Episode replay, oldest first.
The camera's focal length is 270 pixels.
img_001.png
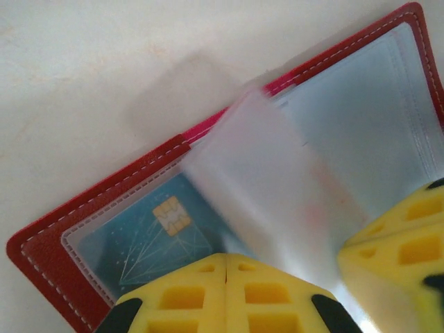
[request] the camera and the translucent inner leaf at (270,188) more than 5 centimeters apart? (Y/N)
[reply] Y
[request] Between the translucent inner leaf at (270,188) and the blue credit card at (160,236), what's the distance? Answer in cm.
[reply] Roughly 3.8 centimeters.
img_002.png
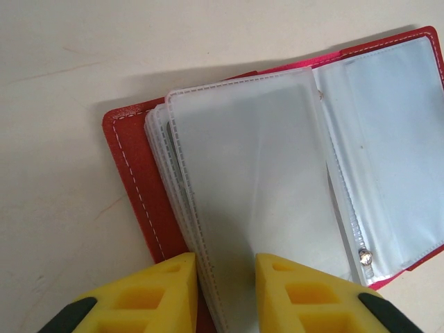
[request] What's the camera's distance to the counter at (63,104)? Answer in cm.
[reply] The camera is 8.7 centimeters from the counter at (63,104).
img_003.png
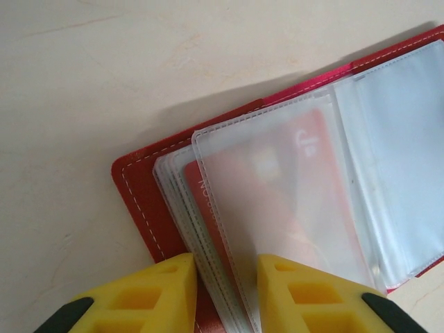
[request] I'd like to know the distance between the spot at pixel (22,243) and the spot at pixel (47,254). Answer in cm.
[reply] They're about 0.8 centimeters apart.
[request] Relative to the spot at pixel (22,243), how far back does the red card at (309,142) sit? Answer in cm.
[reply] I'd say 2.4 centimeters.
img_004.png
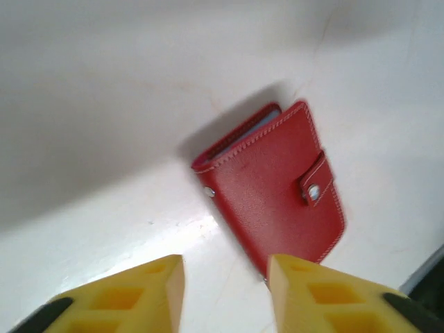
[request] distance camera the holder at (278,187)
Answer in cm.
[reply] Depth: 16.0 centimeters.
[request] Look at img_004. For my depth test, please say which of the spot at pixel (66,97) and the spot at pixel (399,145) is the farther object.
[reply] The spot at pixel (399,145) is the more distant one.
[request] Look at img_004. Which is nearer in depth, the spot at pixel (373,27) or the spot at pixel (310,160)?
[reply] Going with the spot at pixel (310,160).
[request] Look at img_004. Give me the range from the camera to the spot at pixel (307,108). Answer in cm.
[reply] Depth: 16.3 centimeters.
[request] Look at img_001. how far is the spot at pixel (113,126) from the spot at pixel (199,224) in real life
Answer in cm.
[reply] About 4.0 centimeters.
